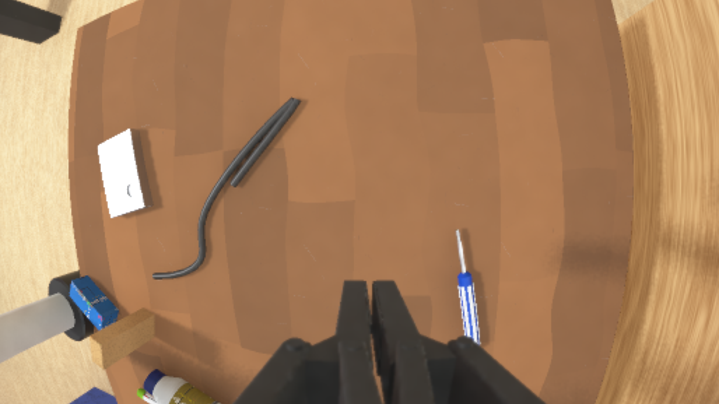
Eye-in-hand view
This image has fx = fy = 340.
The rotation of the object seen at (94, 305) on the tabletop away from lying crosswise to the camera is 32°.
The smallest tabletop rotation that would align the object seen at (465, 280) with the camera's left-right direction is 78°.
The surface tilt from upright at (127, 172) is 90°.
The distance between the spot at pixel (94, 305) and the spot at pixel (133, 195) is 14.9 centimeters.
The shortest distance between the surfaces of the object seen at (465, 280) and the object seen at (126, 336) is 30.0 centimeters.
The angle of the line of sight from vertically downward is 11°.
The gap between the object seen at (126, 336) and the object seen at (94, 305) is 4.0 centimeters.
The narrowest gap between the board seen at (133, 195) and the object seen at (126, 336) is 10.1 centimeters.
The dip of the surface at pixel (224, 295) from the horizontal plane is 0°.
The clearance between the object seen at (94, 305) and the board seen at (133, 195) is 10.8 centimeters.
